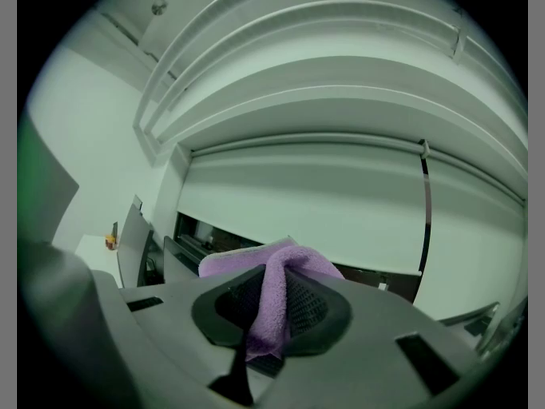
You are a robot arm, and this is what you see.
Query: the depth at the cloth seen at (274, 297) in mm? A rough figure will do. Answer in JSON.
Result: {"estimate_mm": 90}
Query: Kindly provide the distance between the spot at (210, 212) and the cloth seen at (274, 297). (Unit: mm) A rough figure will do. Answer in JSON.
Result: {"estimate_mm": 844}
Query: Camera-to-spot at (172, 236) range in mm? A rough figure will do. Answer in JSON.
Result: {"estimate_mm": 1009}
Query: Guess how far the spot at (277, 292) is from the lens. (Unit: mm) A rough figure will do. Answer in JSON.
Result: {"estimate_mm": 93}
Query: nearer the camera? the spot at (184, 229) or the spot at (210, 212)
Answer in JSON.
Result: {"estimate": "spot at (210, 212)"}
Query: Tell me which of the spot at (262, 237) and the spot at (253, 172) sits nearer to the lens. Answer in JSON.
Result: {"estimate": "spot at (262, 237)"}
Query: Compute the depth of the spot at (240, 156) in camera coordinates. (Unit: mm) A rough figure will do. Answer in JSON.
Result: {"estimate_mm": 797}
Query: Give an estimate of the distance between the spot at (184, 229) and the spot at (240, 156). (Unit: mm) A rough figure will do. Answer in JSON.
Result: {"estimate_mm": 964}
